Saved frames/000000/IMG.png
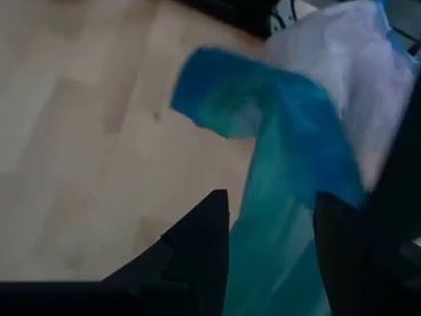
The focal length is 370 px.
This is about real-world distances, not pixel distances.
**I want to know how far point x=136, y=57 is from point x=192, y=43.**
About 11.4 centimetres.

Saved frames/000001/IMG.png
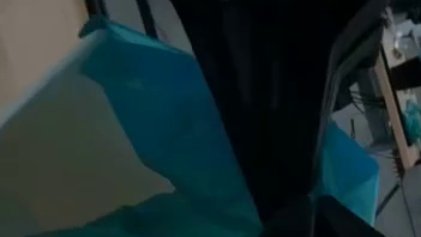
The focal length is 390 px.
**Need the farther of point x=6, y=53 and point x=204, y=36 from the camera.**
That would be point x=6, y=53.

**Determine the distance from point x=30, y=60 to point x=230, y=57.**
~47.1 centimetres

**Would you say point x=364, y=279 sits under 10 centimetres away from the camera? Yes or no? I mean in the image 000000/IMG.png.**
Yes

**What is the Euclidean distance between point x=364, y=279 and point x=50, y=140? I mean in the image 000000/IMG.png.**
Just about 40.8 centimetres.

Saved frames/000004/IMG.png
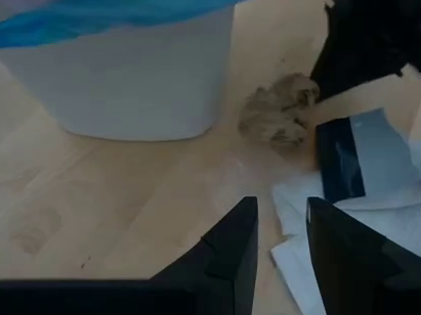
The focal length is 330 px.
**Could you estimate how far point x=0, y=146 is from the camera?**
Point x=0, y=146 sits about 29.2 centimetres away.

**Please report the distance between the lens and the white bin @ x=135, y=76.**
The camera is 20.5 centimetres from the white bin @ x=135, y=76.

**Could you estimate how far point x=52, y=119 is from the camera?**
It's 30.3 centimetres away.

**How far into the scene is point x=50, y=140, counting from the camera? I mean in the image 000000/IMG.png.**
Point x=50, y=140 sits about 41.9 centimetres away.

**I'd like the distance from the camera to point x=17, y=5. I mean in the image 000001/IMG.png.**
That's 55.4 centimetres.

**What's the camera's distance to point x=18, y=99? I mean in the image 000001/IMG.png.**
Point x=18, y=99 sits about 51.1 centimetres away.

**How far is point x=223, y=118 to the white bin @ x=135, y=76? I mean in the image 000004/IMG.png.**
Roughly 11.3 centimetres in a straight line.

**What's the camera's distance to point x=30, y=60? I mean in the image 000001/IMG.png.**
Maybe 54.2 centimetres.

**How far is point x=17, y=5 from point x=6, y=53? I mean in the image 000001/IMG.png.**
Approximately 7.5 centimetres.

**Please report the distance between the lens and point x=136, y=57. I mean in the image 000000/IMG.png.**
53.3 centimetres from the camera.

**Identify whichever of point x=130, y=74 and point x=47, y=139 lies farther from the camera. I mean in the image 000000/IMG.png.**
Point x=130, y=74 is farther.

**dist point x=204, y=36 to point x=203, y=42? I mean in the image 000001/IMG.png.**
Straight line: 0.2 centimetres.

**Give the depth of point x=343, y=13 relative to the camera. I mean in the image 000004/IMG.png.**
That's 23.5 centimetres.

